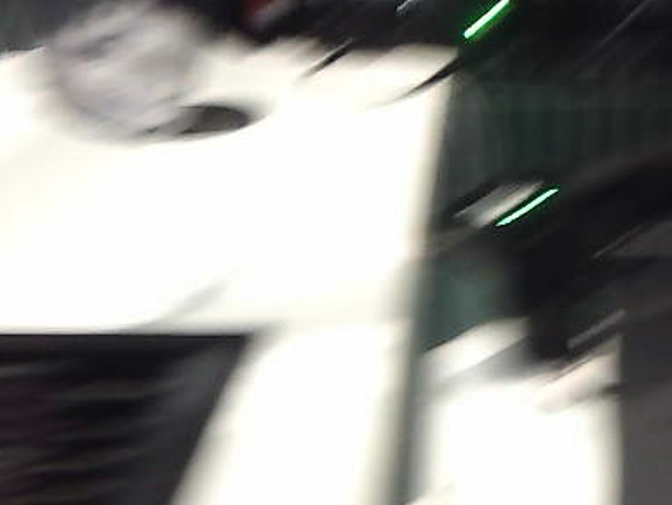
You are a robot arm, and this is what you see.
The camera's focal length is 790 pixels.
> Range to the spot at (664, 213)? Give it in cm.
Its depth is about 55.7 centimetres.
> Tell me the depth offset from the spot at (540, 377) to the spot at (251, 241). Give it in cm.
The spot at (251, 241) is 16.6 centimetres farther back.
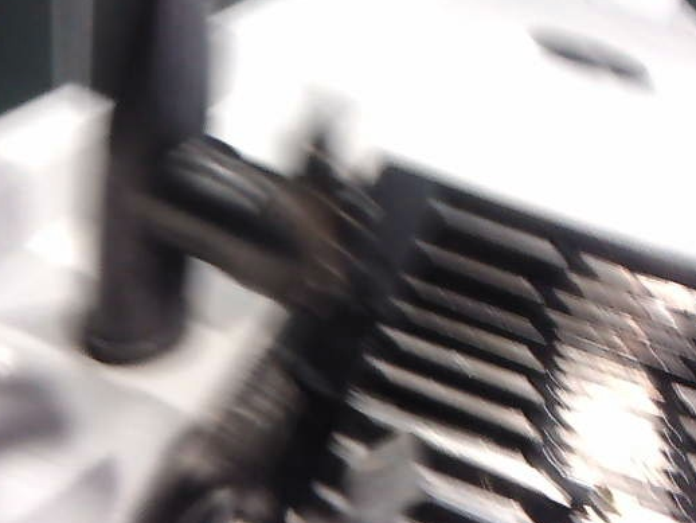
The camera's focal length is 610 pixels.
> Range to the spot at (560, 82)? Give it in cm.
Its depth is about 69.5 centimetres.
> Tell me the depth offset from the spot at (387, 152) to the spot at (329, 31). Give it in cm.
The spot at (329, 31) is 20.7 centimetres farther back.
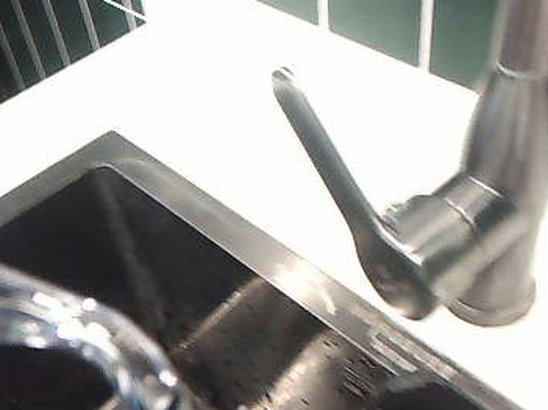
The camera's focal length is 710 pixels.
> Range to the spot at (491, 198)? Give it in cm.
Its depth is about 29.3 centimetres.
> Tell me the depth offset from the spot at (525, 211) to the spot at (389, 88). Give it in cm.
The spot at (389, 88) is 13.5 centimetres farther back.
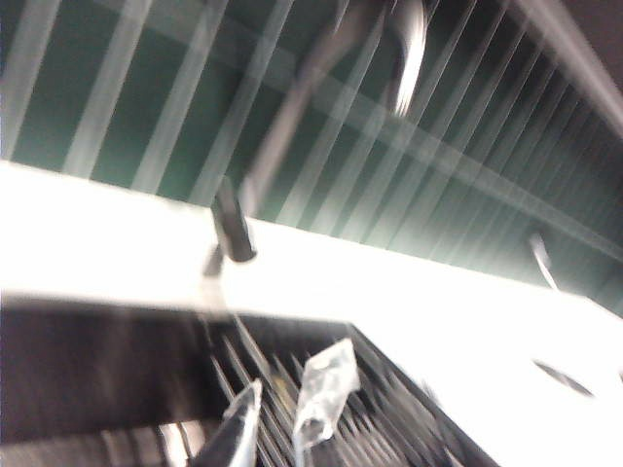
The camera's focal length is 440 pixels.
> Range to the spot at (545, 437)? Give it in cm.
Its depth is about 63.5 centimetres.
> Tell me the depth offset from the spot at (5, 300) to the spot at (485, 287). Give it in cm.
The spot at (485, 287) is 81.3 centimetres farther back.
